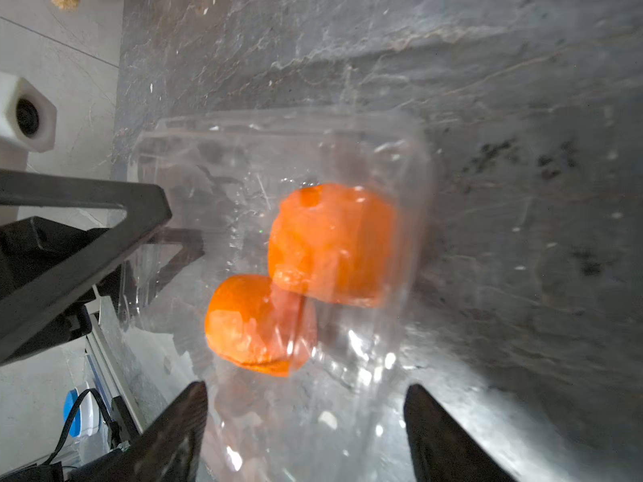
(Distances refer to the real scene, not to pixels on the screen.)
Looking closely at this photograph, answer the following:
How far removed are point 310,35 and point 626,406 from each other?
0.204 metres

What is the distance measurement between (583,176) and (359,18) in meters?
0.121

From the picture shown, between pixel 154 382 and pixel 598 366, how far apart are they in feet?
1.221

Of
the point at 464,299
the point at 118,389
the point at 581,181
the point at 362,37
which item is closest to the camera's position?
the point at 581,181

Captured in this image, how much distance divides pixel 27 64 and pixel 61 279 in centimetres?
50.0

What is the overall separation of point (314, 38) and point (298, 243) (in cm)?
12.2

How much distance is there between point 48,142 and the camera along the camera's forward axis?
15.4 cm

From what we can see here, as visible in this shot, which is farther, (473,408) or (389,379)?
(389,379)

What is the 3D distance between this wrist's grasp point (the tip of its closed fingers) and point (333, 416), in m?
0.064

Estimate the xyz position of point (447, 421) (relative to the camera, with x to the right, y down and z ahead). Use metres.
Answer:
(0.034, 0.046, 0.076)

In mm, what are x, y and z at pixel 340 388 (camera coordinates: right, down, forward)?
(10, 73, 143)

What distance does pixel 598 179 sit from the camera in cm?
9.1

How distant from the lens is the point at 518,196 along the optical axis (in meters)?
0.103

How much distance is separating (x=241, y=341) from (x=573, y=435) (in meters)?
0.125

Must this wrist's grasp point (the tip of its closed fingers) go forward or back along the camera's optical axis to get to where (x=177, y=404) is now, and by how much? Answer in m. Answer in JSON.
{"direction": "back", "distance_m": 0.021}

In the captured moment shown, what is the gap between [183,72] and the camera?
26.1 cm

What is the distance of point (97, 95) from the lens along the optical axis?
1.408 feet

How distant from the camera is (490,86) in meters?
0.108

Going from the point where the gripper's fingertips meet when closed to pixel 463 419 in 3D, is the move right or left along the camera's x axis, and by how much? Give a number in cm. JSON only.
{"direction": "right", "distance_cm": 6.2}

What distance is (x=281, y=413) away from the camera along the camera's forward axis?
0.553 ft

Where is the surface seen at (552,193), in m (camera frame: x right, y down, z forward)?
(0.079, -0.015, 0.097)

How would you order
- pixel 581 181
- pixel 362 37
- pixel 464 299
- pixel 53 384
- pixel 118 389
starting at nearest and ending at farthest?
pixel 581 181
pixel 464 299
pixel 362 37
pixel 118 389
pixel 53 384

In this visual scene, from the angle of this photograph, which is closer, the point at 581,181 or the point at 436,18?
the point at 581,181

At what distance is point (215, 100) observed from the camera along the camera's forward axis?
0.226m

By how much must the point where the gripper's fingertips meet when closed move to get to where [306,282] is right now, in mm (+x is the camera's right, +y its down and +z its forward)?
(-3, -35, 20)

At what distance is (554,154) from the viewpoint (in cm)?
9.7

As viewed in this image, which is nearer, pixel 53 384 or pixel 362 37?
pixel 362 37
